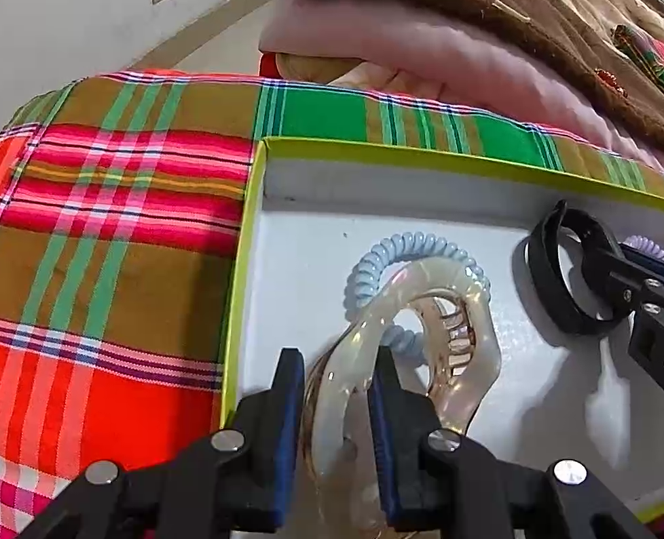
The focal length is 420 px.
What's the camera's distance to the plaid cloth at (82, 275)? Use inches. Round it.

~6 in

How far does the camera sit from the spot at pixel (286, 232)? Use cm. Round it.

~17 cm

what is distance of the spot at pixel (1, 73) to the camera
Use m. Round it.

~0.52 m

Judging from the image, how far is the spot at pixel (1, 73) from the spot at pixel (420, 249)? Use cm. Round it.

~81 cm

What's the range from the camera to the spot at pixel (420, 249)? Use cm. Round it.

~17 cm

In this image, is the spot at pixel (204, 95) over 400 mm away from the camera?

No

